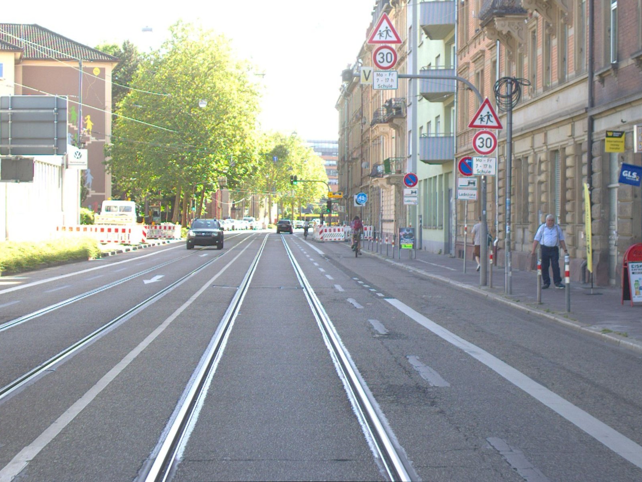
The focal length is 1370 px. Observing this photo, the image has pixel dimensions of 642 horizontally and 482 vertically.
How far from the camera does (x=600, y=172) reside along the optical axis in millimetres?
32564

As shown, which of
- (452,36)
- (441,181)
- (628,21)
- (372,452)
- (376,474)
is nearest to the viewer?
(376,474)

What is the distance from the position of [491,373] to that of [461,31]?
150 ft

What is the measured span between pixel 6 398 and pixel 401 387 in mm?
3546

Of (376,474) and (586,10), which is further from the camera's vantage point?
(586,10)

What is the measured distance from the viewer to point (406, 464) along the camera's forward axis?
28.2 feet

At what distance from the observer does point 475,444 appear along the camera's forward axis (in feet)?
31.2

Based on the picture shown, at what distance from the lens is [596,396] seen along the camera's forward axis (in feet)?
41.4

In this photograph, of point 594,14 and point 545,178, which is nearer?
point 594,14

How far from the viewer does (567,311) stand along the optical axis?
2337 cm

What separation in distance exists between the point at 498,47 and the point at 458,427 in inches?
1569

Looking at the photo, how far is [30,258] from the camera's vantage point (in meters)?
39.6

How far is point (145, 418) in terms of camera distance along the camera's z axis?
10566 millimetres

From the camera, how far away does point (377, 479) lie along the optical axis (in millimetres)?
8157

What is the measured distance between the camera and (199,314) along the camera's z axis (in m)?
21.6

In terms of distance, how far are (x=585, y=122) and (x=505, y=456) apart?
86.3 ft

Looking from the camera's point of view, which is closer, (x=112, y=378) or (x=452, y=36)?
(x=112, y=378)

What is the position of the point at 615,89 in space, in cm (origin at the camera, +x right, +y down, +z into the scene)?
(672, -343, 3147)

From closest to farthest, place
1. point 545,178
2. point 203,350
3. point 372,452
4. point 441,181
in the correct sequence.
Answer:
point 372,452, point 203,350, point 545,178, point 441,181

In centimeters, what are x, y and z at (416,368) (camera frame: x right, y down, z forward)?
(99, 131, 1430)

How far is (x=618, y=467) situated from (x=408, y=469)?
55.7 inches

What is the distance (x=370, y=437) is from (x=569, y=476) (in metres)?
1.83

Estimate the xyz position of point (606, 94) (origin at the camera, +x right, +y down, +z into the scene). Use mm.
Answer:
(6680, -3394, 32304)
